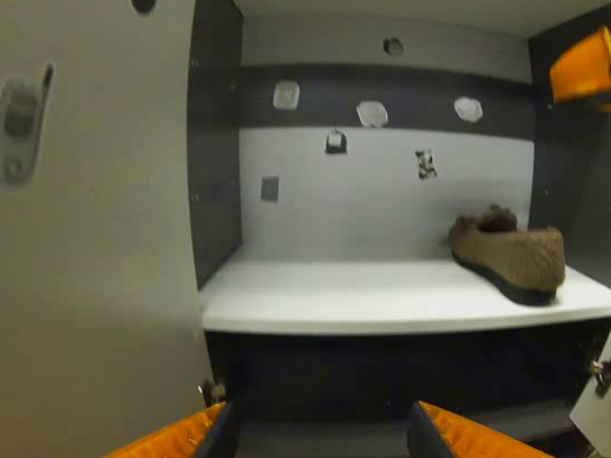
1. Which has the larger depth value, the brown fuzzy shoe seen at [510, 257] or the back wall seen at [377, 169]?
The back wall.
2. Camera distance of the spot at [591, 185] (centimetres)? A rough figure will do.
That's 37 cm.
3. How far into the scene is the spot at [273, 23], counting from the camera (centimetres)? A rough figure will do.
Maybe 50 cm.
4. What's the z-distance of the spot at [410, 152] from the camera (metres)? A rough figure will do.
It's 0.54 m away.
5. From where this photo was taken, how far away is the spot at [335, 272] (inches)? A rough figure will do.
About 18 in.
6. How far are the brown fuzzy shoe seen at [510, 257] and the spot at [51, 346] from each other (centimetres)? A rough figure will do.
38 cm or so.
